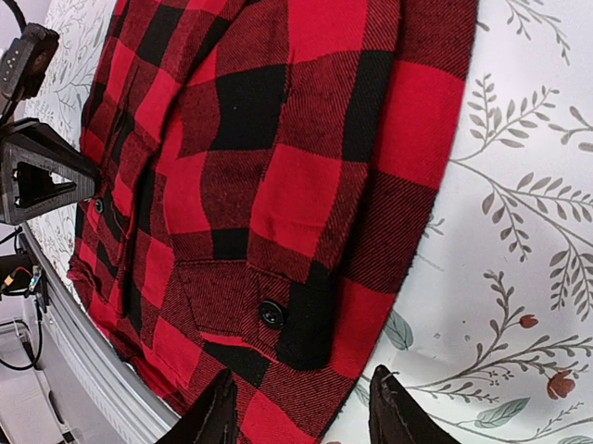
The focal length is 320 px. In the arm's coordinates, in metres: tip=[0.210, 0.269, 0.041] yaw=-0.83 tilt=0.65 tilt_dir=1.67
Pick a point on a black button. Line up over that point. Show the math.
Black button: at (271, 312)
Going straight down, the gripper lands at: (332, 354)
Offset right in the image: about -0.024 m
Offset up in the image: about 0.015 m
Image right, in the arm's axes = (cos(yaw), sin(yaw)) = (cos(-0.83), sin(-0.83)) = (0.675, -0.738)
Image up, in the arm's axes = (-sin(yaw), cos(yaw)) = (0.738, 0.675)
Move = offset right * image right + offset up * image up = -0.024 * (0.675, -0.738) + 0.015 * (0.738, 0.675) = (-0.005, 0.028) m
Target = tip + move = (0.210, 0.269) + (-0.005, 0.028) = (0.205, 0.297) m
Distance to move = sqrt((-0.005)^2 + 0.028^2) = 0.028 m
Lined up already (within 0.02 m)? 0.028 >= 0.02, so no
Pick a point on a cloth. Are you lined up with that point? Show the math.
Cloth: at (260, 205)
Going straight down, the gripper lands at: (332, 354)
Offset right in the image: about -0.022 m
Offset up in the image: about 0.056 m
Image right, in the arm's axes = (cos(yaw), sin(yaw)) = (cos(-0.83), sin(-0.83)) = (0.675, -0.738)
Image up, in the arm's axes = (-sin(yaw), cos(yaw)) = (0.738, 0.675)
Move = offset right * image right + offset up * image up = -0.022 * (0.675, -0.738) + 0.056 * (0.738, 0.675) = (0.026, 0.054) m
Target = tip + move = (0.210, 0.269) + (0.026, 0.054) = (0.236, 0.323) m
Distance to move = sqrt(0.026^2 + 0.054^2) = 0.060 m
Lined up (within 0.02 m)? 0.060 >= 0.02, so no
